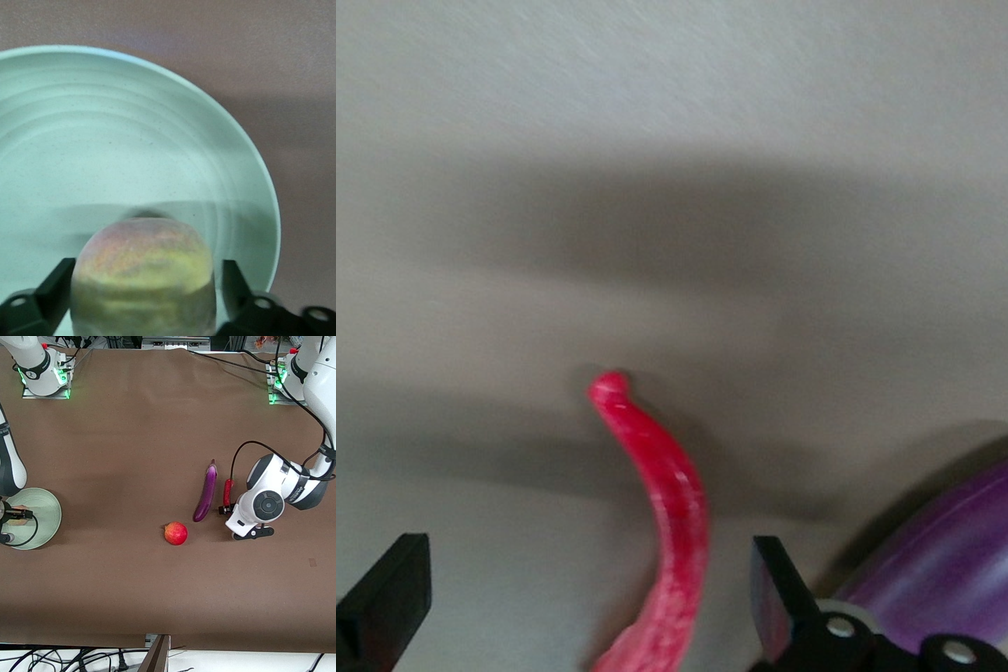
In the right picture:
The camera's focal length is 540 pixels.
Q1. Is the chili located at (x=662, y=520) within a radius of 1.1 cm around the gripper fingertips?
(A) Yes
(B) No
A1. B

